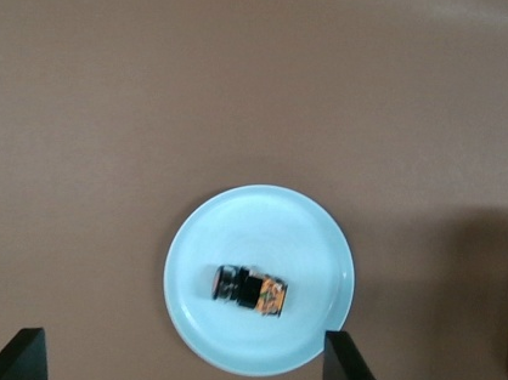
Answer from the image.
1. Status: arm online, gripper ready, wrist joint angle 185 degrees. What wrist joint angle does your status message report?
185 degrees
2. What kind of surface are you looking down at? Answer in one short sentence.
It is a plain, smooth brown surface.
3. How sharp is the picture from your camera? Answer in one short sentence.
The picture is a little soft and grainy, but the main shapes are clear.
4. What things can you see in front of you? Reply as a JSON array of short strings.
["light blue round plate", "small black and orange object", "brown surface", "two dark gripper fingers"]
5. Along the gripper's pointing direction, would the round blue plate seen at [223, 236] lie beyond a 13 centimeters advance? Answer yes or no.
yes
